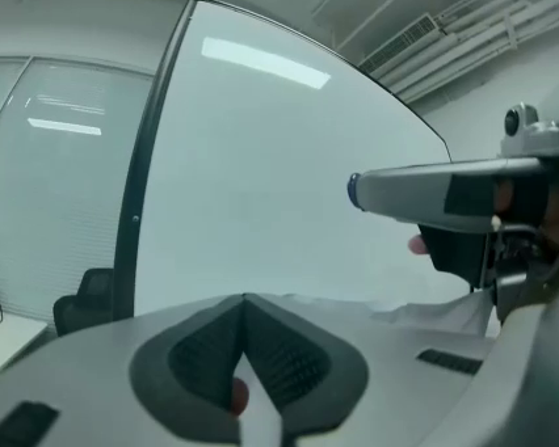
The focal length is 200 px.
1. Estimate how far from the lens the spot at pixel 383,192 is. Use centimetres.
Roughly 10.9 centimetres.
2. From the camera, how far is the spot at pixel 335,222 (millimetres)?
269 millimetres, roughly.
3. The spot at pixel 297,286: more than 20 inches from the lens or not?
No
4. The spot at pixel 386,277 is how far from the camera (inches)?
The depth is 11.8 inches.
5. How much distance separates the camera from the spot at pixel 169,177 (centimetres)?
Roughly 17.0 centimetres.
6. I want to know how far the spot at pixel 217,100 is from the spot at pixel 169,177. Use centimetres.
Approximately 12.2 centimetres.
